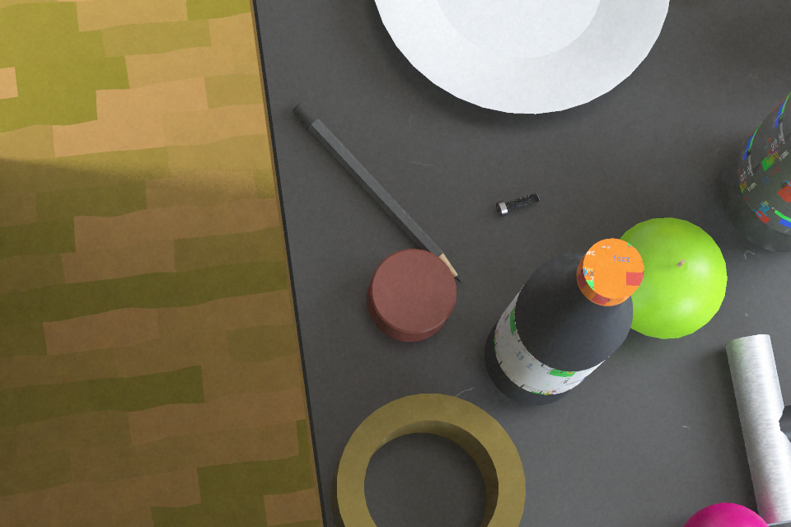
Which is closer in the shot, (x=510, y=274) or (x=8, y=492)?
(x=510, y=274)

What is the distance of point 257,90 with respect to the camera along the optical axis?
2.017 meters

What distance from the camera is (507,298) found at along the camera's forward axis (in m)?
1.182

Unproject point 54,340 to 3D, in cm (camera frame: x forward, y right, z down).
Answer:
(193.7, -33.5, 7.6)

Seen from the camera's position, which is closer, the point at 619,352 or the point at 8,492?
the point at 619,352

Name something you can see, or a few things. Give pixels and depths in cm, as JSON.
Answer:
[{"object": "cylinder", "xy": [411, 295], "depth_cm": 114.8}, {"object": "bottle", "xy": [564, 323], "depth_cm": 100.8}]

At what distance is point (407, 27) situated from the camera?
119.9 centimetres

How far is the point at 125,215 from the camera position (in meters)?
1.973

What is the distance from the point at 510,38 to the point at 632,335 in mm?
199

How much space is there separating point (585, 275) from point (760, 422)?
0.832 feet

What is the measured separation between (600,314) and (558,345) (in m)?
0.047

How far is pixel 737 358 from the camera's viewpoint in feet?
3.825

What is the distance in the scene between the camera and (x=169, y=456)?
6.307ft

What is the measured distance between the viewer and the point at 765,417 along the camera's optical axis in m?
1.154

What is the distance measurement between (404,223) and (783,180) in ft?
0.740

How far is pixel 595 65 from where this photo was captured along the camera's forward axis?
47.55 inches

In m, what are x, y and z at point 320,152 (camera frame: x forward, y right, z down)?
(1.191, -0.046, -0.067)

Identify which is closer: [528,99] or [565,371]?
[565,371]
